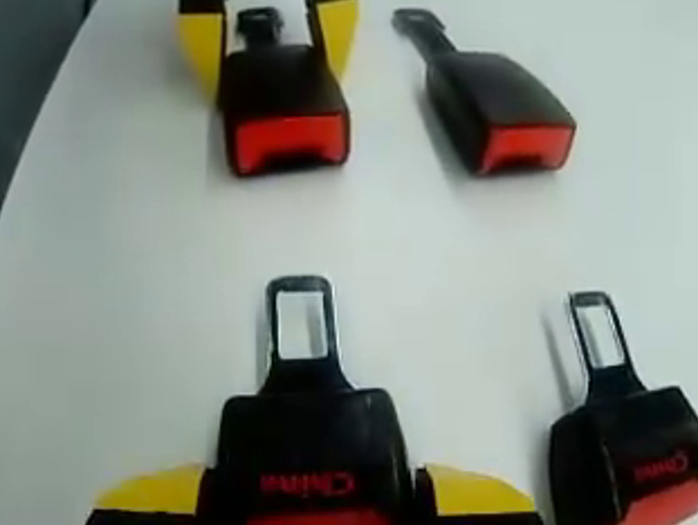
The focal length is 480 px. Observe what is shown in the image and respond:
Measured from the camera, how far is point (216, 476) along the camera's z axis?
10.8 centimetres

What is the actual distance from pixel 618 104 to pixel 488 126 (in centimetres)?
15.6

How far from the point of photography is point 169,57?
251 mm

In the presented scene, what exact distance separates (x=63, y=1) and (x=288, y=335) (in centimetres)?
32.9

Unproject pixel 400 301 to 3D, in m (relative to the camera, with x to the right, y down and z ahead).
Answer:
(0.019, 0.014, 0.169)

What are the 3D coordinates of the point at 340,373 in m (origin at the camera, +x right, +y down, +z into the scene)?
(-0.002, 0.033, 0.140)

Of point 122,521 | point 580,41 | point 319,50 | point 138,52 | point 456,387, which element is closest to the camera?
point 122,521

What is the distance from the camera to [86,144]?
203 mm

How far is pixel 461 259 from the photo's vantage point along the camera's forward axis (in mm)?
183

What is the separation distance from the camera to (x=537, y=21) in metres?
0.307

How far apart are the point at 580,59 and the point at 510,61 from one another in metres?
0.112

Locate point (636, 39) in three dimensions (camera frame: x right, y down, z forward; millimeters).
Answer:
(256, -191, 325)

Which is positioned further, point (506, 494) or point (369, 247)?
point (369, 247)

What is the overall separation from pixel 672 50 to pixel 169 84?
42.4 centimetres

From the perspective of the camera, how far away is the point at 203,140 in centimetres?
21.0

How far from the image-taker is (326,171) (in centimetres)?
20.3

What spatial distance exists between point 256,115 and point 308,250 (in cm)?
5.6

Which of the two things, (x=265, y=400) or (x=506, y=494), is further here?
(x=265, y=400)

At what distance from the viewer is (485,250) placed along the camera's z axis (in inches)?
7.35

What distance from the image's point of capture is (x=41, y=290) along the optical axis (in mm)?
155

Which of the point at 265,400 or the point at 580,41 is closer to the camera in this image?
the point at 265,400

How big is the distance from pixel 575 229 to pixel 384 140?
9.8 centimetres

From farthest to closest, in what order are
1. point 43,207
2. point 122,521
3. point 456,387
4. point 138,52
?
point 138,52 > point 43,207 > point 456,387 > point 122,521
